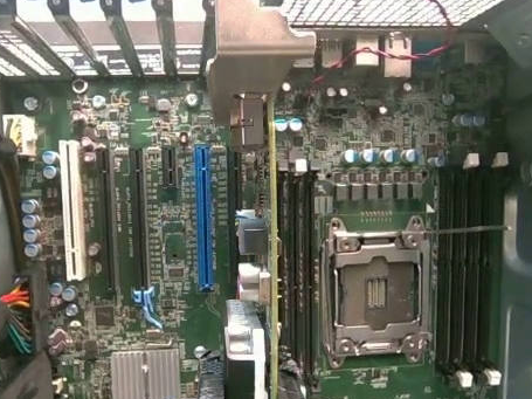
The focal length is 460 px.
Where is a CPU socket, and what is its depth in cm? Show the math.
Location: (374, 284)
Edges: (374, 231), (376, 354)
Size in the image = √((376 - 374)² + (354 - 231)²) = 123 px
Actual size ≈ 8.4 cm
Distance from the camera = focal length × actual size / size in the image = 460 × 8.4 / 123 = 31.4 cm
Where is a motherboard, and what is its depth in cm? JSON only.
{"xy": [138, 192], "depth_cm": 29.3}
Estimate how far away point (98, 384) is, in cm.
30.5
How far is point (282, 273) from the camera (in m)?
0.30
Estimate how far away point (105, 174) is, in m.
0.29
